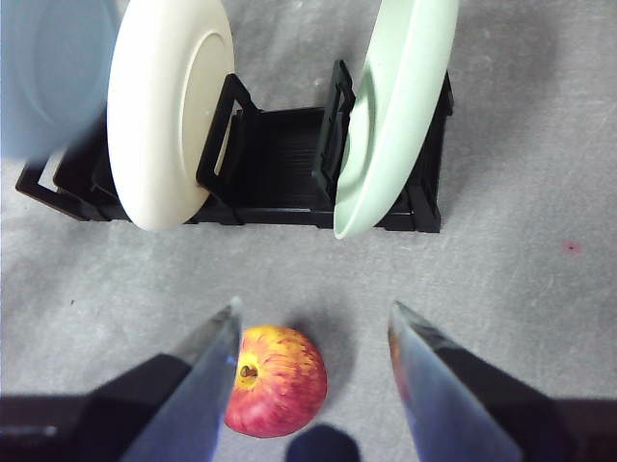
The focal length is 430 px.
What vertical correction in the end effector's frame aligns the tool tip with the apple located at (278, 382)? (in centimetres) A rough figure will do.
down: 11
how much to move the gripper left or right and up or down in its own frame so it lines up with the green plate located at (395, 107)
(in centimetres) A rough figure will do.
right: 4, up: 5
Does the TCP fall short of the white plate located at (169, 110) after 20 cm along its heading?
no
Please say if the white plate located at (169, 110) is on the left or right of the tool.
left
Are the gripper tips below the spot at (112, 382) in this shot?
no
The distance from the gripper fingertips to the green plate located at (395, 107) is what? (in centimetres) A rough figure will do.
11
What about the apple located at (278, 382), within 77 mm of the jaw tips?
no
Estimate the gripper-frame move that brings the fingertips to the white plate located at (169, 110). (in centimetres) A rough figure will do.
left: 9, up: 4, forward: 16
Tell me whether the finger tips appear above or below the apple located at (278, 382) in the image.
above
